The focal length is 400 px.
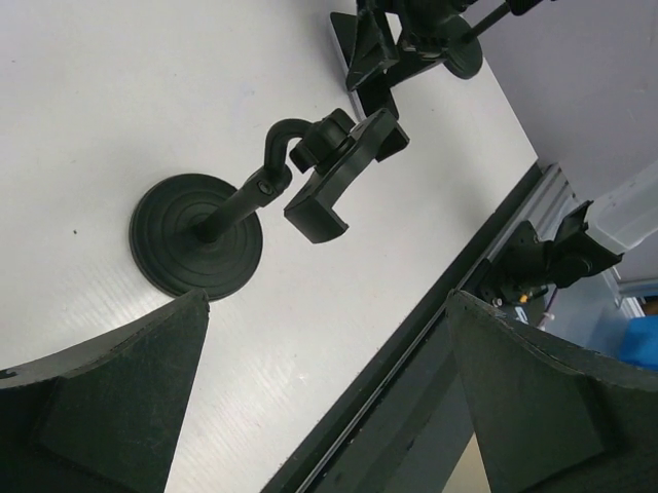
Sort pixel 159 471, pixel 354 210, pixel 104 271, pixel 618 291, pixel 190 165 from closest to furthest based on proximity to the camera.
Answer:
pixel 159 471, pixel 104 271, pixel 190 165, pixel 354 210, pixel 618 291

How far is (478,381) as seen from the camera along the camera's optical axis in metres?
0.118

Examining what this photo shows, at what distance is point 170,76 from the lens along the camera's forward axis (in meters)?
0.366

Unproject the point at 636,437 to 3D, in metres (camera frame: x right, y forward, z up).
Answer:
(0.044, 0.057, -0.026)

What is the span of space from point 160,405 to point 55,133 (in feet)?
0.940

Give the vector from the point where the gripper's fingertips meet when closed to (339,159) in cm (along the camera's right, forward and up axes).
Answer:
(0.6, 3.1, 5.9)

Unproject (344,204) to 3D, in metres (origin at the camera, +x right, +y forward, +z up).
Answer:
(0.015, 0.453, 0.054)

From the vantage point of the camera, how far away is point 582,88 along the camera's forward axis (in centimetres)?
68.2

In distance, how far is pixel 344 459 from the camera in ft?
1.257

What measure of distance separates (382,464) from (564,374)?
382 millimetres

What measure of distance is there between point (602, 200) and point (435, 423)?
0.327m

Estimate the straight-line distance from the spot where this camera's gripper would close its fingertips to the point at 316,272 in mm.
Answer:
263

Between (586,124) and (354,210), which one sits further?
(586,124)

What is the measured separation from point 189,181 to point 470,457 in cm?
43.9

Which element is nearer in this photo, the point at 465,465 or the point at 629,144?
the point at 465,465

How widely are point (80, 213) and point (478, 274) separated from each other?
0.475m

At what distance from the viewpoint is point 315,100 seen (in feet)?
1.511

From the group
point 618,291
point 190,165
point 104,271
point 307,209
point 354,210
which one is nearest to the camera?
point 307,209

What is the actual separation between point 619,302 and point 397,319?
24.19 inches

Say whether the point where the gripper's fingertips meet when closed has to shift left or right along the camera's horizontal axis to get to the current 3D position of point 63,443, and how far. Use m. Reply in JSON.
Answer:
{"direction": "left", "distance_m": 0.045}

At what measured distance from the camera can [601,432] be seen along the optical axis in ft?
0.210

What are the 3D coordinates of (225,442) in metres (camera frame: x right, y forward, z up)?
(-0.086, 0.327, -0.154)

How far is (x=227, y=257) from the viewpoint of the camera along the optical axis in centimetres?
34.5

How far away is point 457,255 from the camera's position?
21.57 inches

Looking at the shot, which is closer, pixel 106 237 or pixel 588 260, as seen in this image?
pixel 106 237

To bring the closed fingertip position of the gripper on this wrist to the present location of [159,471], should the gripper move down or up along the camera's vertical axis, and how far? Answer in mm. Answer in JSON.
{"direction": "down", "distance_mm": 42}

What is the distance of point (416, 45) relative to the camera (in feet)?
1.375
